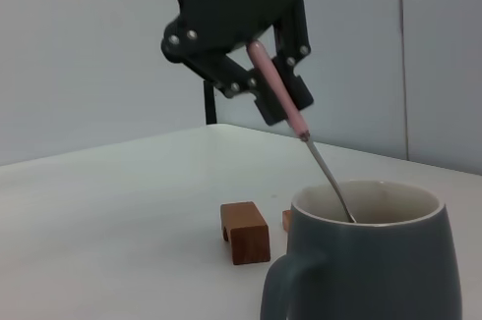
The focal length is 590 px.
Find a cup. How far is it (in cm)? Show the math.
Pixel: (381, 273)
Edge pixels: (283, 256), (455, 256)
Size in pixels = 455 - 283 = 172 px
True size ≈ 8.7 cm
Depth = focal length × true size / size in pixels = 590 × 8.7 / 172 = 29.8 cm
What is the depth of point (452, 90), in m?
0.66
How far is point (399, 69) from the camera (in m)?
0.72
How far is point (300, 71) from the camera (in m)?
0.88
